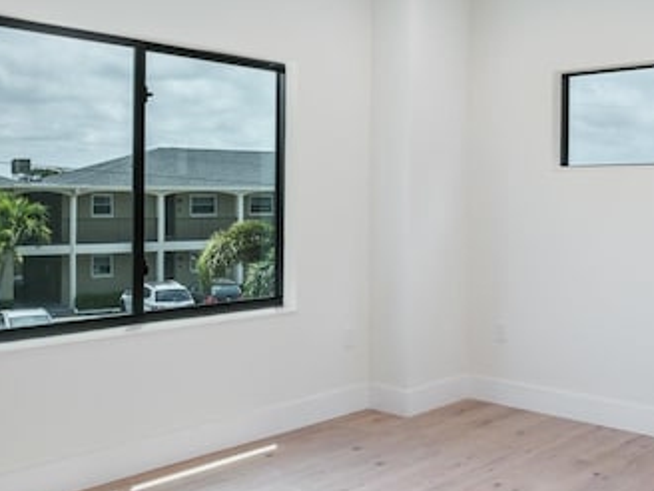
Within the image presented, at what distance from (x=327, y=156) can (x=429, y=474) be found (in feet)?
5.98

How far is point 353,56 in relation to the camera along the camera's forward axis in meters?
4.65

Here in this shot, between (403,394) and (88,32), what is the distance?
2547 millimetres

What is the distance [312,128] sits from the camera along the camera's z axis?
4.46 metres

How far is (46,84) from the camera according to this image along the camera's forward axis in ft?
11.5

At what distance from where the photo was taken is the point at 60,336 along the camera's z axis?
3.55m

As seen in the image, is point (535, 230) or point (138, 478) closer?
point (138, 478)

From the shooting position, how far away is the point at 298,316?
4.44 metres

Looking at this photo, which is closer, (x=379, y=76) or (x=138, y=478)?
(x=138, y=478)

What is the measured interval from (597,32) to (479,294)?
1.71 metres

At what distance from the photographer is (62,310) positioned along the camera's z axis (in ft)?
11.9

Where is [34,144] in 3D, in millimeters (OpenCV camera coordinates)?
(-1228, -431, 3508)

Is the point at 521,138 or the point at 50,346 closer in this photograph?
the point at 50,346

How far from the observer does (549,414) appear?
15.1 feet

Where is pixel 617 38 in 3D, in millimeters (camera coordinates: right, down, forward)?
(1597, -1135, 4253)

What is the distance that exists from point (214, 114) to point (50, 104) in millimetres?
867

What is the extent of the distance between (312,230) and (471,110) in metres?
1.33

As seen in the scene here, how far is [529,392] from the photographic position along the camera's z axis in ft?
15.5

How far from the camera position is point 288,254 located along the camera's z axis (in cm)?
442

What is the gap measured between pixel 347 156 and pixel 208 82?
0.95 metres

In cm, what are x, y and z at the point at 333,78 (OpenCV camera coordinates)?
(4, -95, 456)
